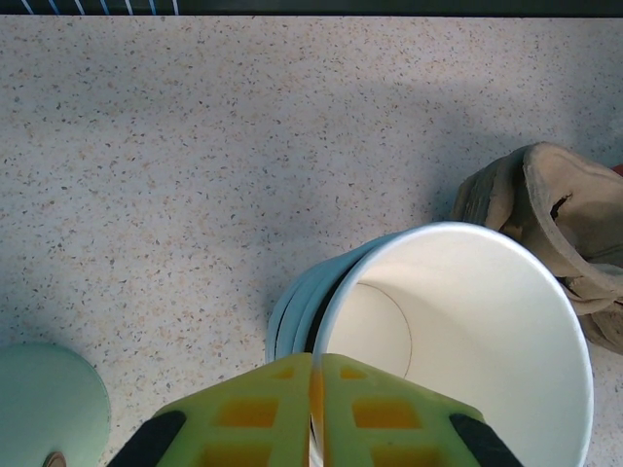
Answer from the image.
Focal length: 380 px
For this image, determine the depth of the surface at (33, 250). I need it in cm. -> 26.3cm
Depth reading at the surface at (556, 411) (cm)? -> 11.1cm
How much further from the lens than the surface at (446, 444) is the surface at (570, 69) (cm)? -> 34.8cm
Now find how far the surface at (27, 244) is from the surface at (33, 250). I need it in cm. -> 0.6cm
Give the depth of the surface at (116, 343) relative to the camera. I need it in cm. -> 26.1cm
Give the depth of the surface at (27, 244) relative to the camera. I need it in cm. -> 26.3cm
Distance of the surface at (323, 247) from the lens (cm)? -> 30.6cm
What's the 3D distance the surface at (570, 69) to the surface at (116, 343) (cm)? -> 50.5cm
